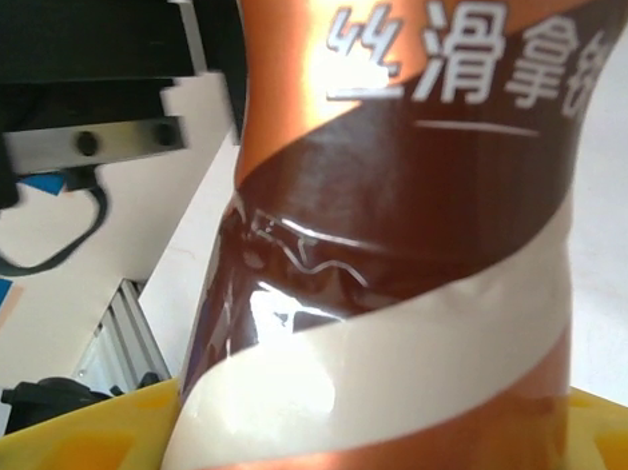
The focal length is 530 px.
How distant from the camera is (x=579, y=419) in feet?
0.240

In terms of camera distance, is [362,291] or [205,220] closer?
[362,291]

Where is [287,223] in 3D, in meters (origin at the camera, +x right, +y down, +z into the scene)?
(-0.003, -0.001, 0.063)

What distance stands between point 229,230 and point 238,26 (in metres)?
0.075

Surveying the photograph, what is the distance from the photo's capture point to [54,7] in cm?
11.0

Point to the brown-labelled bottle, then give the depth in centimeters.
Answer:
(405,230), 5.8 centimeters

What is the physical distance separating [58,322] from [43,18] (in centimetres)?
70.8

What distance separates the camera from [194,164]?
2.426 feet

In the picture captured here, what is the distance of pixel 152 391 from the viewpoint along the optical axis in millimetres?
85

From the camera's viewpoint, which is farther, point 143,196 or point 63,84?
point 143,196

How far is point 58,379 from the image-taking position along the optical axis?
0.442 meters

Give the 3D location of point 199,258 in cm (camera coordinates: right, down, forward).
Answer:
(-12.7, 2.6, 59.8)

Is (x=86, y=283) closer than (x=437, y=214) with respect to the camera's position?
No

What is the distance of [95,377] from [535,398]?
2.391ft

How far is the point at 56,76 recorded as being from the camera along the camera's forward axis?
4.36 inches

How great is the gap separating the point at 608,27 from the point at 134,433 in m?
0.079

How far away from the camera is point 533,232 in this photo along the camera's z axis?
61 millimetres

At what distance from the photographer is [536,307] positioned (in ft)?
0.199
